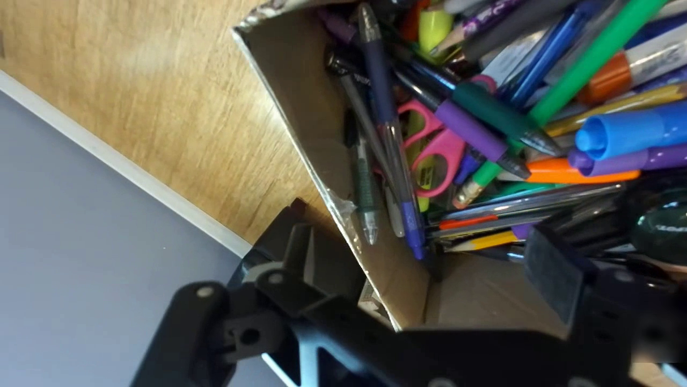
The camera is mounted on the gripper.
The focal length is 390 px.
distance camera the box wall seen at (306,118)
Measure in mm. 192 mm
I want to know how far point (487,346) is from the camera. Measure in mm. 90 mm
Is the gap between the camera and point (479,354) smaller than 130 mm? yes
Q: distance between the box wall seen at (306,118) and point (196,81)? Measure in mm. 1481 mm
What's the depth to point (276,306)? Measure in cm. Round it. 10 cm
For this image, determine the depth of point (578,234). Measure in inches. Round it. 8 in
